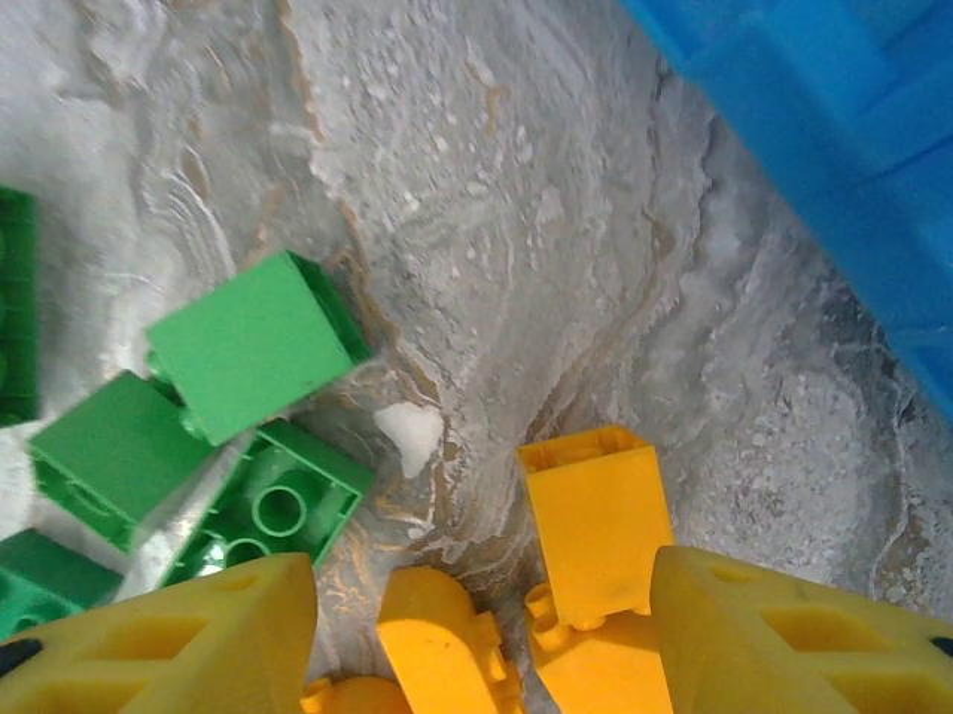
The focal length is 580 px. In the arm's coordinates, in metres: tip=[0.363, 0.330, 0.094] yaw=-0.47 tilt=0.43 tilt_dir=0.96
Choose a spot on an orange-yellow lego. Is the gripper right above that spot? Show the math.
Orange-yellow lego: at (593, 482)
Going straight down, the gripper lands at: (466, 476)
Gap right in the picture ~ 0.029 m
Gap up in the picture ~ 0.005 m
Picture right, in the arm's axes = (cos(yaw), sin(yaw)) = (cos(-0.47), sin(-0.47)) = (0.892, -0.453)
Picture up, in the arm's axes = (-sin(yaw), cos(yaw)) = (0.453, 0.892)
Move = gap right * picture right + gap up * picture up = 0.029 * (0.892, -0.453) + 0.005 * (0.453, 0.892) = (0.028, -0.009) m
Goal = tip + move = (0.363, 0.330) + (0.028, -0.009) = (0.391, 0.321) m
Length of the move = sqrt(0.028**2 + (-0.009)**2) = 0.029 m
Lined up (within 0.02 m)? 0.029 >= 0.02, so no
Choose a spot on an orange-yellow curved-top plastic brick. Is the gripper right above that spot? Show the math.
Orange-yellow curved-top plastic brick: at (441, 647)
Going straight down, the gripper lands at: (466, 476)
Gap right in the picture ~ -0.008 m
Gap up in the picture ~ -0.035 m
Picture right, in the arm's axes = (cos(yaw), sin(yaw)) = (cos(-0.47), sin(-0.47)) = (0.892, -0.453)
Picture up, in the arm's axes = (-sin(yaw), cos(yaw)) = (0.453, 0.892)
Move = gap right * picture right + gap up * picture up = -0.008 * (0.892, -0.453) + (-0.035) * (0.453, 0.892) = (-0.023, -0.028) m
Goal = tip + move = (0.363, 0.330) + (-0.023, -0.028) = (0.340, 0.302) m
Length of the move = sqrt((-0.023)**2 + (-0.028)**2) = 0.036 m
Lined up (within 0.02 m)? 0.036 >= 0.02, so no
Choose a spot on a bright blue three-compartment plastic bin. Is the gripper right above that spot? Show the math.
Bright blue three-compartment plastic bin: at (836, 88)
Going straight down, the gripper lands at: (466, 476)
Gap right in the picture ~ 0.069 m
Gap up in the picture ~ 0.085 m
Picture right, in the arm's axes = (cos(yaw), sin(yaw)) = (cos(-0.47), sin(-0.47)) = (0.892, -0.453)
Picture up, in the arm's axes = (-sin(yaw), cos(yaw)) = (0.453, 0.892)
Move = gap right * picture right + gap up * picture up = 0.069 * (0.892, -0.453) + 0.085 * (0.453, 0.892) = (0.100, 0.045) m
Goal = tip + move = (0.363, 0.330) + (0.100, 0.045) = (0.463, 0.375) m
Length of the move = sqrt(0.100**2 + 0.045**2) = 0.110 m
Lined up (within 0.02 m)? 0.110 >= 0.02, so no
